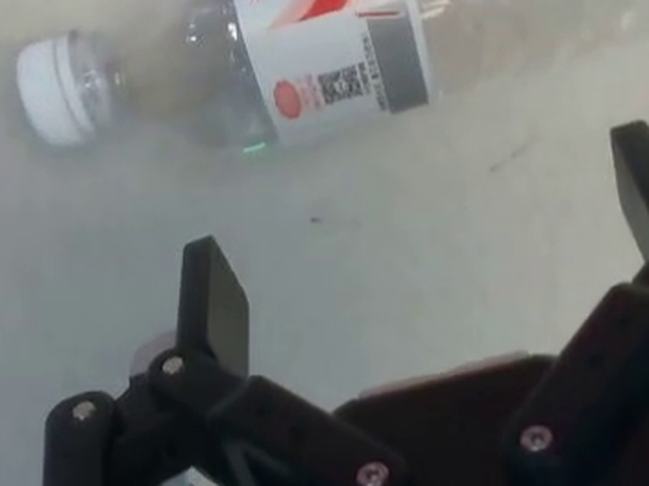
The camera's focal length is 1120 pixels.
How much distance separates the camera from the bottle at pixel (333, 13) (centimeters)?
~30.8 cm
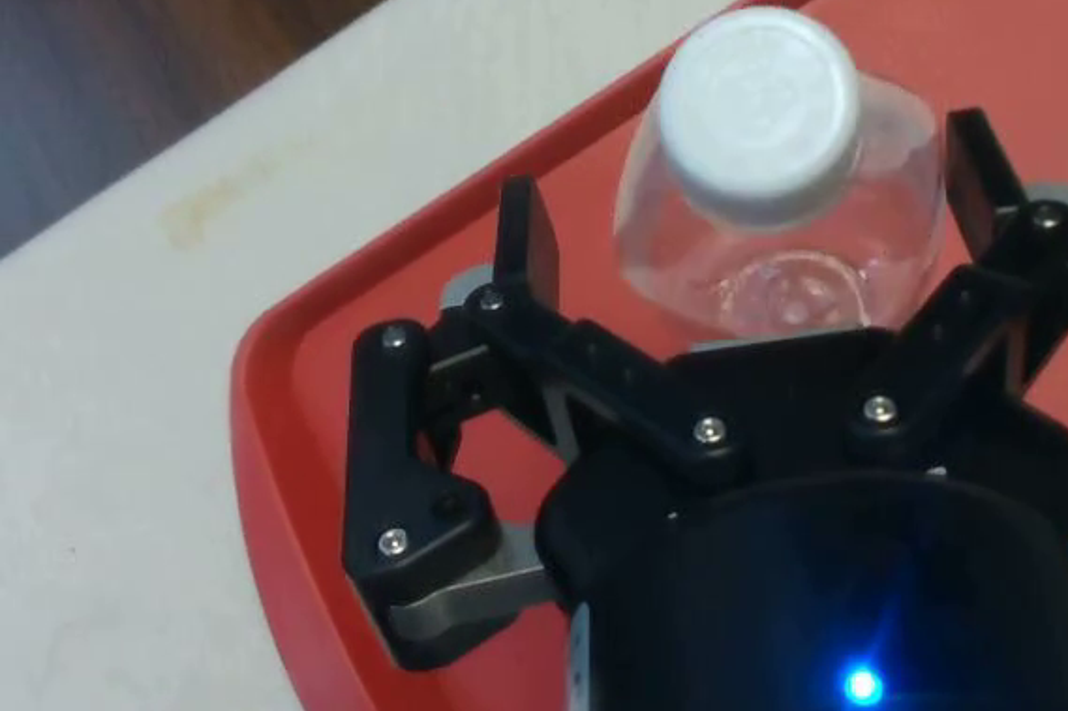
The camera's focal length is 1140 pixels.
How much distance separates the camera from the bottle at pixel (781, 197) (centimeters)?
~17.9 cm
